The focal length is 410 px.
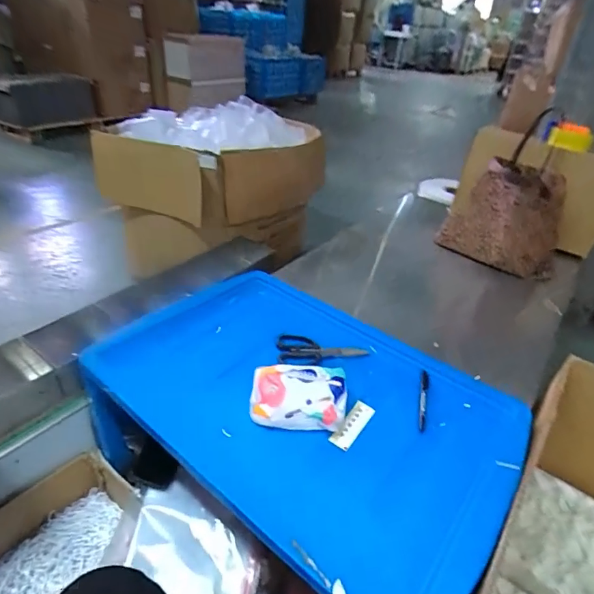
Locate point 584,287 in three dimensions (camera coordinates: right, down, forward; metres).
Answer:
(1.118, -0.038, 1.612)

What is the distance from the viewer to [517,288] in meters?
1.245

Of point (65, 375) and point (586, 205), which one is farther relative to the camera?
point (586, 205)

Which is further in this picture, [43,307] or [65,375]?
[43,307]

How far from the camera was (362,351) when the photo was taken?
77.5 centimetres

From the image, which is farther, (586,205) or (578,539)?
(586,205)

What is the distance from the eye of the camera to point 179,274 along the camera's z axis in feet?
3.748

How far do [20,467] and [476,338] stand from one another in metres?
1.222

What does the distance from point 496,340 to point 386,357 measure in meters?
0.705

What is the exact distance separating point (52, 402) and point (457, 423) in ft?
2.293

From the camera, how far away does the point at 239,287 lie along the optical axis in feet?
2.928

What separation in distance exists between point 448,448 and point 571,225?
979mm

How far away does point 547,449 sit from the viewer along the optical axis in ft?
2.838

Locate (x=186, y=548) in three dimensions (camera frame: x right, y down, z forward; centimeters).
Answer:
(-18.2, 41.4, 68.2)

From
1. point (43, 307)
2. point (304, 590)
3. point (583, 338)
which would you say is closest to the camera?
point (304, 590)

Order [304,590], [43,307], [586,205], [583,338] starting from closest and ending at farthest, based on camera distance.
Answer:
[304,590]
[586,205]
[43,307]
[583,338]

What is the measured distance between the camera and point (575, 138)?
1.307 meters

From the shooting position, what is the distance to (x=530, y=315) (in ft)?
4.133

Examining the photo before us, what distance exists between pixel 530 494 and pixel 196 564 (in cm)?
64.0

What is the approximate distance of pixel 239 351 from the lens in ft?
2.567

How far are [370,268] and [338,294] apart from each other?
0.145 m

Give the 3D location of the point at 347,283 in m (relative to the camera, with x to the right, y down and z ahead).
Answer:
(0.177, -0.046, 1.443)

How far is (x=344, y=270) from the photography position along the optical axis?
4.698 feet
